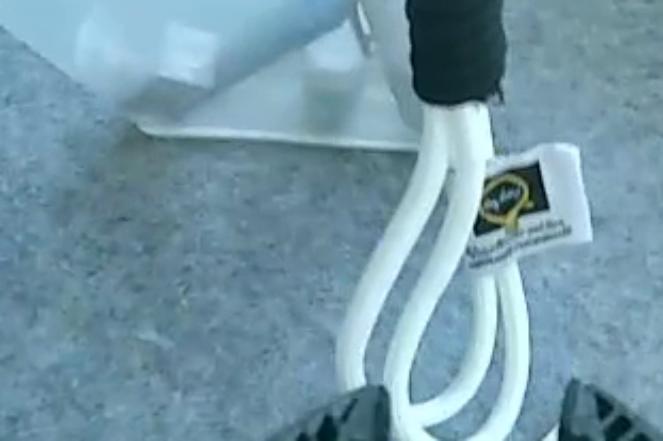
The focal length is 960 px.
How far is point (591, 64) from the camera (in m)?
0.360
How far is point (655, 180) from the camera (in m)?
0.320
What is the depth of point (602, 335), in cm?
28.0
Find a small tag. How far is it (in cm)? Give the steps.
Location: (536, 207)
Opposite edges: (508, 156), (535, 253)
Span in the image = √((535 − 508)² + (253 − 156)²) = 101 px
Physical span ≈ 1.9 cm
Depth = focal length × physical span ÷ span in the image = 960 × 1.9 ÷ 101 = 18.1 cm
